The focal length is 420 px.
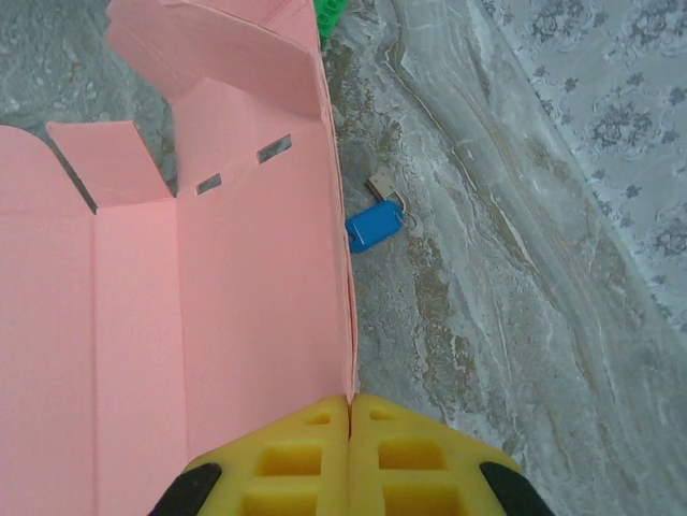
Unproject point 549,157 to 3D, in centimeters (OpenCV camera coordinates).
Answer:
(18.3, -9.1, 37.4)

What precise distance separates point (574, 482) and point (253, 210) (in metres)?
0.291

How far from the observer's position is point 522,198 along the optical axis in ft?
1.133

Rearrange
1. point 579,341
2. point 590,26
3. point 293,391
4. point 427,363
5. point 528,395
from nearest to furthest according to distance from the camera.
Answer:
point 293,391, point 427,363, point 528,395, point 579,341, point 590,26

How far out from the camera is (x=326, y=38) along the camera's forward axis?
28.2 cm

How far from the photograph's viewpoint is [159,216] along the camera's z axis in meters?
0.198

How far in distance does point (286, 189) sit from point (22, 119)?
0.526ft

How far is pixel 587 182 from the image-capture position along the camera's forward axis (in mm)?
414

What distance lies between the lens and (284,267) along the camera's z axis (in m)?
0.150

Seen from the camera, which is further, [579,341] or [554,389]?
[579,341]

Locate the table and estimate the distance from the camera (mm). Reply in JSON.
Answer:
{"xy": [515, 280], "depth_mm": 317}

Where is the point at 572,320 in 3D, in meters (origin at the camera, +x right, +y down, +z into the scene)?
(0.181, 0.050, 0.331)

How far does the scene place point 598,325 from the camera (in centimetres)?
34.2

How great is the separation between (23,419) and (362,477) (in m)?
0.177

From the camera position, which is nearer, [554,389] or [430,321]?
[430,321]

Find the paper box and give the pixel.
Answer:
(216, 301)

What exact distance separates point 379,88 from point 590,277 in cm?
23.6

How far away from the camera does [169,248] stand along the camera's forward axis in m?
0.201

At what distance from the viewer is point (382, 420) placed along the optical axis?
80 millimetres
